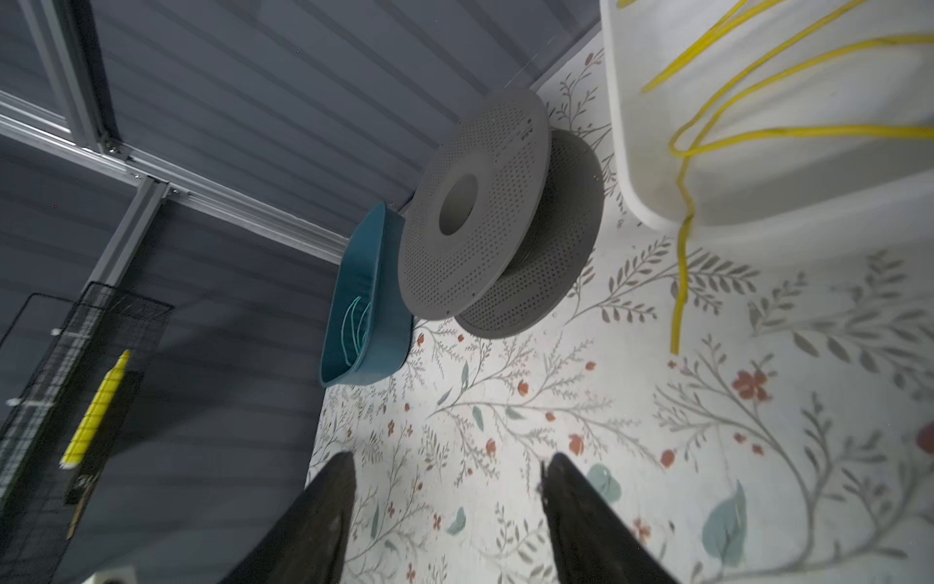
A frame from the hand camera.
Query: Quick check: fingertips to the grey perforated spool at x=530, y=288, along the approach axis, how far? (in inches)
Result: 7.3 inches
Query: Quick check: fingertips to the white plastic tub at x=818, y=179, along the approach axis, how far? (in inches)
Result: 3.6 inches
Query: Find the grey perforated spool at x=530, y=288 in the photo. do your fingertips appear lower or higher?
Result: Lower
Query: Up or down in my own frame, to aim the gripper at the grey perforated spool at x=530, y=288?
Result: Down
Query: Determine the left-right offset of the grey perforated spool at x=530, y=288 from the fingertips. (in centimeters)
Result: Right 7.1 centimeters
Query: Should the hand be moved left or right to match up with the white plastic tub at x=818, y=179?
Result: Right
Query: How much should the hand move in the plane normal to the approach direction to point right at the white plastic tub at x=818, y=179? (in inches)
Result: Right 6.7 inches / up 2.4 inches
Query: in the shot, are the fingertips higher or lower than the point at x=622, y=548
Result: Higher
